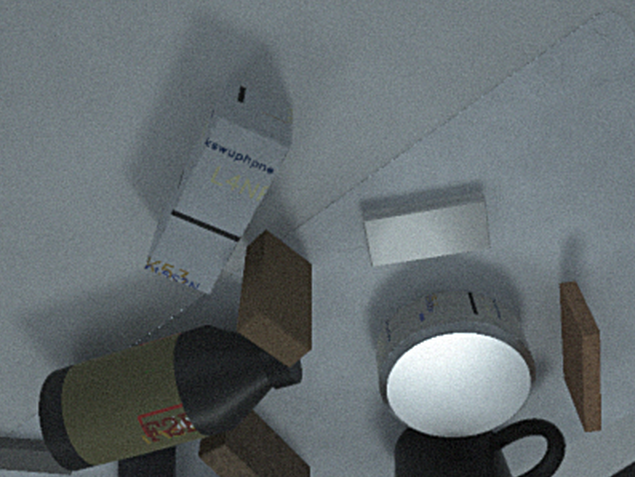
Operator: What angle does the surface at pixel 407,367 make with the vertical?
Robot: 89°.
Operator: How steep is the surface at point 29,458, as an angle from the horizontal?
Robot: 1°.
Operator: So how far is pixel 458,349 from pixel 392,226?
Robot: 3 inches.
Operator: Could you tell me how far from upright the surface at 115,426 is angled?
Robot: 71°.
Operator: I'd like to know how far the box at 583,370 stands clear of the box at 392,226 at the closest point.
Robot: 2 inches.
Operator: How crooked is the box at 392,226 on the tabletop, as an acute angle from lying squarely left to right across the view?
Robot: 11°.
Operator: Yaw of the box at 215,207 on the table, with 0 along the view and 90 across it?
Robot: 28°.
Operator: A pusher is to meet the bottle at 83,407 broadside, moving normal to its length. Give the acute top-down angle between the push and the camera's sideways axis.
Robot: 70°.
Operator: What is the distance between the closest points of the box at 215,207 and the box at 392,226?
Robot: 2 inches.
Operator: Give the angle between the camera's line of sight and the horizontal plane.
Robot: 56°.
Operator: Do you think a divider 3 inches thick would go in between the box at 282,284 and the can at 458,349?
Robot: Nope.
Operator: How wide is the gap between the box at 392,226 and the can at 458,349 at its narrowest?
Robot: 1 inch.
